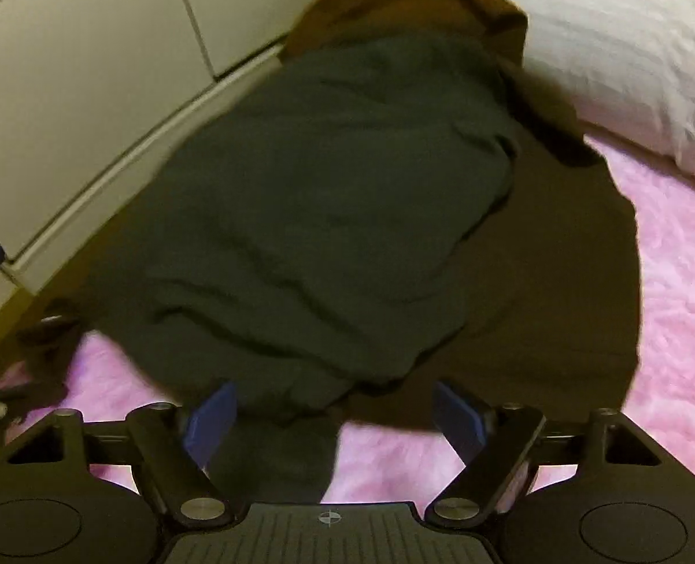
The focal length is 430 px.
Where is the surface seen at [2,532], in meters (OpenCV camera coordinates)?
(-0.048, 0.036, 0.039)

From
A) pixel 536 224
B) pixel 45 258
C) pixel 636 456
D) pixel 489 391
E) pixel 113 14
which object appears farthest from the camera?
pixel 45 258

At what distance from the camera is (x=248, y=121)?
0.36 metres

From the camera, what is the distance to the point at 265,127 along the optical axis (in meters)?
0.35

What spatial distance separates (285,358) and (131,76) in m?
1.06

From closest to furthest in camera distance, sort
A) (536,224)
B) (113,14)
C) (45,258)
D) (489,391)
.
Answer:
(489,391)
(536,224)
(113,14)
(45,258)

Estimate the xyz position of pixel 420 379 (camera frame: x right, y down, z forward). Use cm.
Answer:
(4.5, 6.0, 26.0)

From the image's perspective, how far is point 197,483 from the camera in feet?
0.21

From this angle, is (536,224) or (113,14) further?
(113,14)

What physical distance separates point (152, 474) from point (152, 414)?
0.083 ft

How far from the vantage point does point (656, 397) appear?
234mm

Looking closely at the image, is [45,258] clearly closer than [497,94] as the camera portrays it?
No

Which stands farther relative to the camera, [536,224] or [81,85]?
[81,85]

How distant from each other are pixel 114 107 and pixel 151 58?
0.546 feet

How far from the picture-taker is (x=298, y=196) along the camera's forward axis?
30.3cm

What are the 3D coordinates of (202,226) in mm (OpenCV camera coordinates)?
(-104, -40, 300)

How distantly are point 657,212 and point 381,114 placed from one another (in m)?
0.26

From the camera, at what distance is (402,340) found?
254 millimetres

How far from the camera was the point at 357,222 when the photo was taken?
11.39 inches

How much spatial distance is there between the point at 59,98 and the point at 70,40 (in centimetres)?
14.9

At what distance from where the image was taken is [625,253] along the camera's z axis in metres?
0.29

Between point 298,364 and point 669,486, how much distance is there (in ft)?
0.70

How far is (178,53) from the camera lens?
103.6 cm
